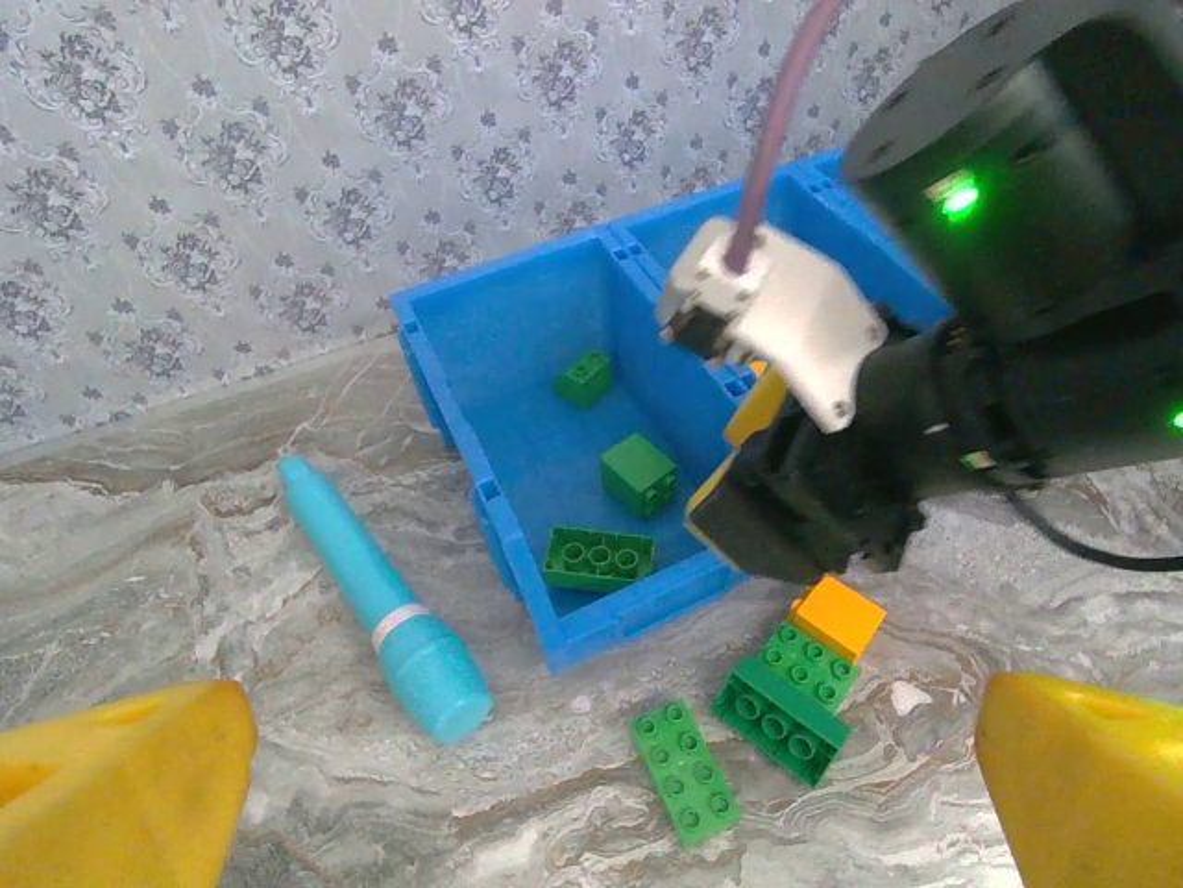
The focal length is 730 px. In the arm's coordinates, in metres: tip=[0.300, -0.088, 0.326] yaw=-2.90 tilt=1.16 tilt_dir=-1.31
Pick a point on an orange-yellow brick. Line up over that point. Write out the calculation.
Orange-yellow brick: pixel (836, 615)
Spot straight below the gripper: below the image
Gap right in the image ~ 0.108 m
Gap up in the image ~ 0.156 m
Image right, in the arm's axes = (cos(yaw), sin(yaw)) = (cos(-2.90), sin(-2.90)) = (-0.971, -0.239)
Image up, in the arm's axes = (-sin(yaw), cos(yaw)) = (0.239, -0.971)
Move = gap right * image right + gap up * image up = 0.108 * (-0.971, -0.239) + 0.156 * (0.239, -0.971) = (-0.068, -0.177) m
New position = tip + move = (0.300, -0.088) + (-0.068, -0.177) = (0.232, -0.265) m
Length of the move = sqrt((-0.068)**2 + (-0.177)**2) = 0.190 m
Lined up already (within 0.02 m)? 0.190 >= 0.02, so no
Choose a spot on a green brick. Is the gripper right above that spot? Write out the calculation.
Green brick: pixel (699, 803)
Spot straight below the gripper: below the image
Gap right in the image ~ 0.027 m
Gap up in the image ~ 0.064 m
Image right, in the arm's axes = (cos(yaw), sin(yaw)) = (cos(-2.90), sin(-2.90)) = (-0.971, -0.239)
Image up, in the arm's axes = (-sin(yaw), cos(yaw)) = (0.239, -0.971)
Move = gap right * image right + gap up * image up = 0.027 * (-0.971, -0.239) + 0.064 * (0.239, -0.971) = (-0.011, -0.069) m
New position = tip + move = (0.300, -0.088) + (-0.011, -0.069) = (0.289, -0.157) m
Length of the move = sqrt((-0.011)**2 + (-0.069)**2) = 0.070 m
Lined up (within 0.02 m)? 0.070 >= 0.02, so no
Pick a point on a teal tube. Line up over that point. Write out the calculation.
Teal tube: pixel (433, 674)
Spot straight below the gripper: below the image
Gap right in the image ~ -0.105 m
Gap up in the image ~ 0.121 m
Image right, in the arm's axes = (cos(yaw), sin(yaw)) = (cos(-2.90), sin(-2.90)) = (-0.971, -0.239)
Image up, in the arm's axes = (-sin(yaw), cos(yaw)) = (0.239, -0.971)
Move = gap right * image right + gap up * image up = -0.105 * (-0.971, -0.239) + 0.121 * (0.239, -0.971) = (0.131, -0.092) m
New position = tip + move = (0.300, -0.088) + (0.131, -0.092) = (0.431, -0.180) m
Length of the move = sqrt(0.131**2 + (-0.092)**2) = 0.160 m
Lined up already (within 0.02 m)? 0.160 >= 0.02, so no
